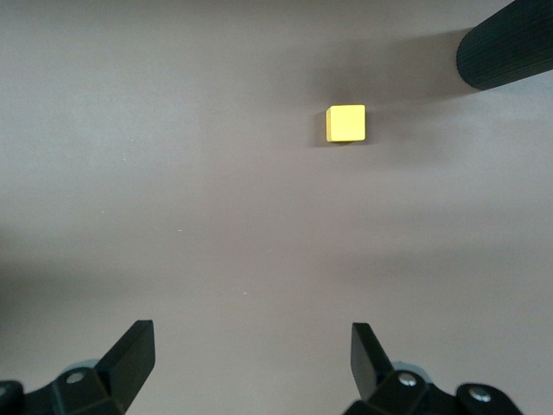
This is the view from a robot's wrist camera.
Input: Depth reading at the spot at (421,268)? No need to be exact.
Output: 0.57 m from the camera.
Input: Compute the depth of the spot at (382,385) in camera coordinates. No need to be exact.
Output: It's about 0.10 m away.
Input: Guess how far the spot at (174,252) is from the lens. No need to be exact.
Output: 0.57 m or so.
